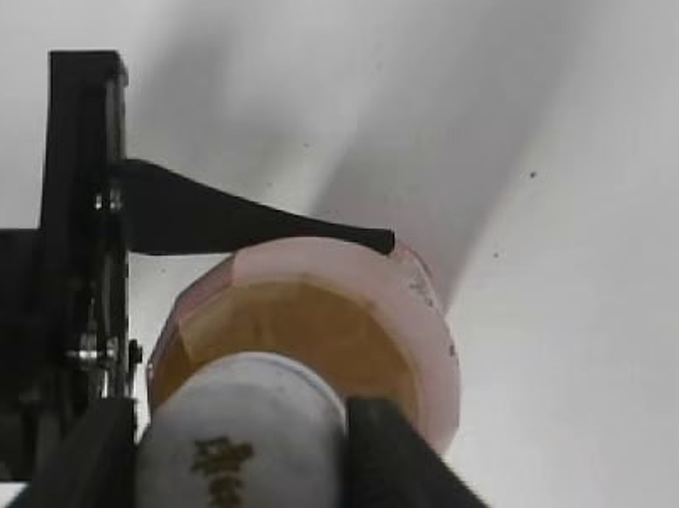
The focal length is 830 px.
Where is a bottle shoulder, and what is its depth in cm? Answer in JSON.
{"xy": [383, 329], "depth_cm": 14.8}
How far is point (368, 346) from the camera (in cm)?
14.7
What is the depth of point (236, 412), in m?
0.105
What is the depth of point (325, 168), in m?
0.317
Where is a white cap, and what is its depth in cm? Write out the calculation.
Position in the image: (241, 474)
Edges: (138, 468), (340, 479)
Apparent size = √((340 - 138)² + (479 - 468)²) = 202 px
True size ≈ 2.6 cm
Depth = focal length × true size / apparent size = 830 × 2.6 / 202 = 10.7 cm
